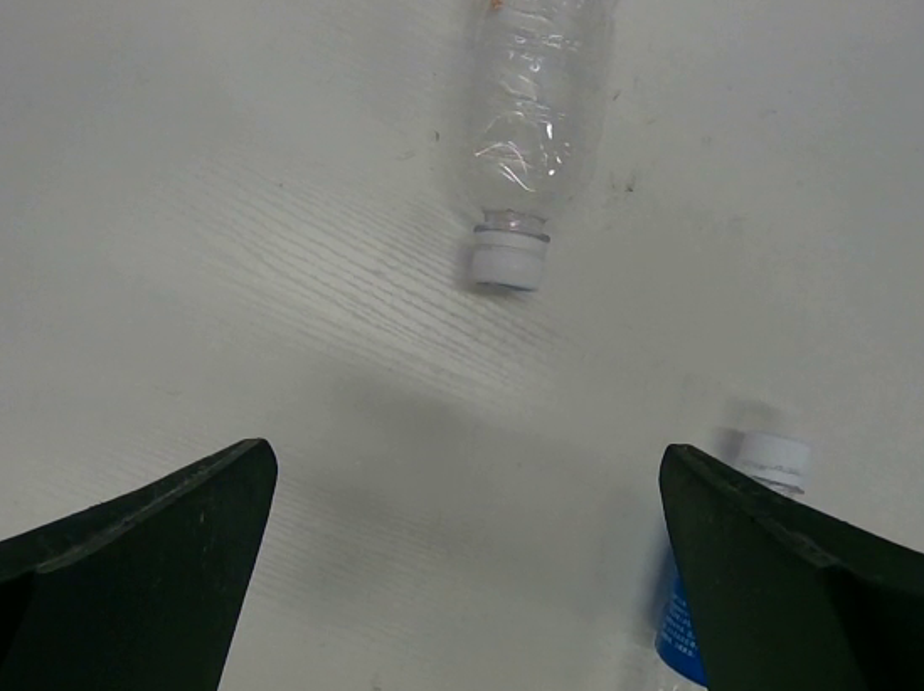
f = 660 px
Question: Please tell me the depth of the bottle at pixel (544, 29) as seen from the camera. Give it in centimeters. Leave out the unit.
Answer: 30.5

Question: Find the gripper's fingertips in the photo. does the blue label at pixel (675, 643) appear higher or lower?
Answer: lower

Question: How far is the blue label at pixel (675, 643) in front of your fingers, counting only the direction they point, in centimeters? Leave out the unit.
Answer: 1.3

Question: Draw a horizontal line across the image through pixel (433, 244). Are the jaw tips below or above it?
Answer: below

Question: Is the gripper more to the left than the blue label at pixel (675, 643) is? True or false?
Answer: true

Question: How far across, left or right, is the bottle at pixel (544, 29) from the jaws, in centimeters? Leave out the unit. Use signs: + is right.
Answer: 2.9

